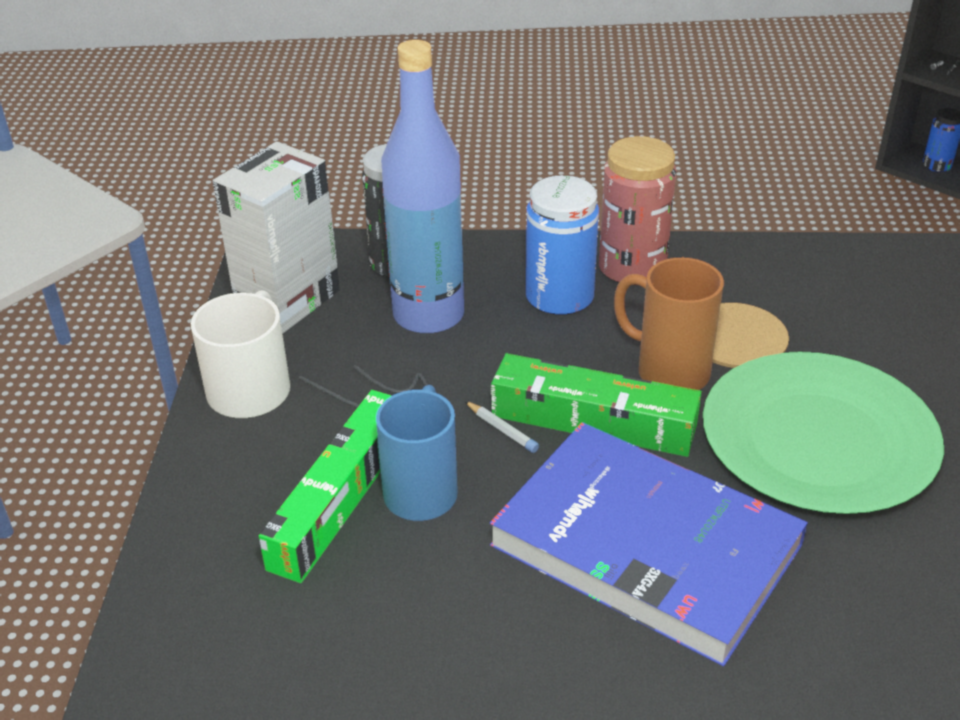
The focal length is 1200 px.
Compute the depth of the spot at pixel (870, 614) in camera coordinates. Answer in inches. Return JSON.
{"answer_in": 38.2}

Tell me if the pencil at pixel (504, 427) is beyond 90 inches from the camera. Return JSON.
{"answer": false}

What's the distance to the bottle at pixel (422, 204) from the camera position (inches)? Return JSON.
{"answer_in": 45.5}

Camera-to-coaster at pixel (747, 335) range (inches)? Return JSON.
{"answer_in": 48.8}

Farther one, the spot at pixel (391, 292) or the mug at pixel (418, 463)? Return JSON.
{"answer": "spot at pixel (391, 292)"}

